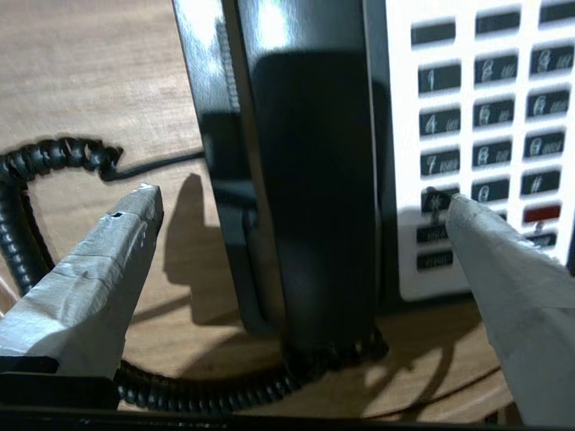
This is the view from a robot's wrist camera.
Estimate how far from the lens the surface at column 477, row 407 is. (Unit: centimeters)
22.4 centimeters.
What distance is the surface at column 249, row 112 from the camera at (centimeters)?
11.2 centimeters.
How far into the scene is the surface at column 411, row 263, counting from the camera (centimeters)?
16.0 centimeters, roughly.
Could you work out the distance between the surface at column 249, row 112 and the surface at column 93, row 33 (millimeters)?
Somewhere around 114 millimeters.
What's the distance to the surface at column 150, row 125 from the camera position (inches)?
The surface at column 150, row 125 sits about 7.3 inches away.
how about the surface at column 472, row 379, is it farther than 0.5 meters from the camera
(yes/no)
No
